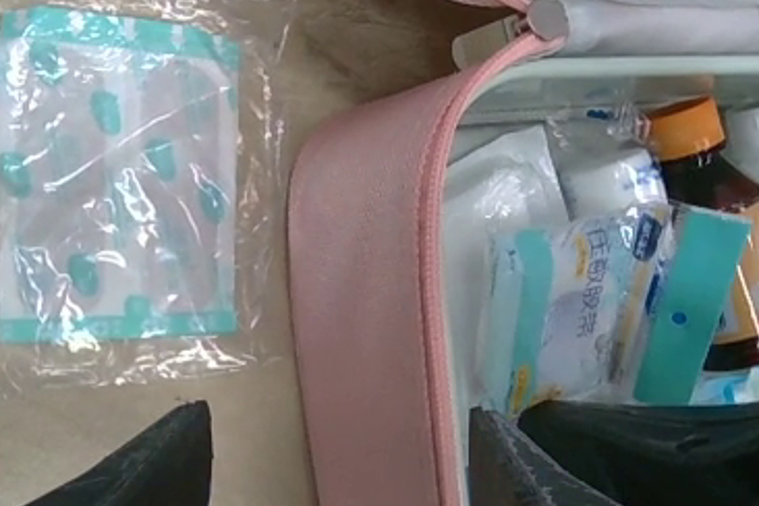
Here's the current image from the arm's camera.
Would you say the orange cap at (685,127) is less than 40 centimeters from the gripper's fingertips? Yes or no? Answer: yes
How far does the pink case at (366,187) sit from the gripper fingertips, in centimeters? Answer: 7.6
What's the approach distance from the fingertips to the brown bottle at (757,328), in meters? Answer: 0.104
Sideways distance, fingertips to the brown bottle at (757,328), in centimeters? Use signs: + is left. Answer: -14.7
